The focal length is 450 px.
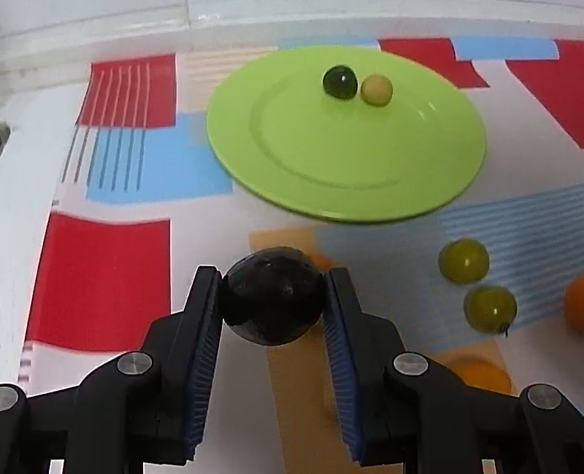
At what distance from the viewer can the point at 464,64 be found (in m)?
0.423

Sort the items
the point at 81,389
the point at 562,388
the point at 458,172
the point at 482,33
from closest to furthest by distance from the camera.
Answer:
the point at 81,389 < the point at 562,388 < the point at 458,172 < the point at 482,33

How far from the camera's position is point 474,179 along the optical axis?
1.045 ft

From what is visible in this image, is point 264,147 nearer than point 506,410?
No

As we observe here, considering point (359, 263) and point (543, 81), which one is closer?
point (359, 263)

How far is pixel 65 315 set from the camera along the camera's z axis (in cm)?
23.1

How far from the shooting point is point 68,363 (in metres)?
0.214

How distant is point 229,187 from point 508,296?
196 millimetres

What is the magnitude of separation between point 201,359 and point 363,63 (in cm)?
36.7

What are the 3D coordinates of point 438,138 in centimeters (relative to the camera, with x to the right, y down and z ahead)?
(11.6, -7.4, 33.4)

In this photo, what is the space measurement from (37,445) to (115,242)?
222mm

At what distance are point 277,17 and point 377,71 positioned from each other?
114mm

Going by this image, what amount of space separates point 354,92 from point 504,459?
1.121 feet

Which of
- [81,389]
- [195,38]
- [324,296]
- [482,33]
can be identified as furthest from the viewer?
[482,33]

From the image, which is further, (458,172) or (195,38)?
(195,38)

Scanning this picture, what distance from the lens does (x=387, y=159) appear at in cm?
32.5

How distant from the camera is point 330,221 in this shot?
292 millimetres

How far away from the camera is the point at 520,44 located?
0.441 metres

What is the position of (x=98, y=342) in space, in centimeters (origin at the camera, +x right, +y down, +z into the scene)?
(-10.5, 6.2, 22.8)

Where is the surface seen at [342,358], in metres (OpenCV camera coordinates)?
(0.011, 0.026, 0.094)

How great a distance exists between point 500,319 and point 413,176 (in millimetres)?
125

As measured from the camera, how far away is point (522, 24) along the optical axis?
17.01 inches

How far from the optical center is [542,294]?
25.3cm
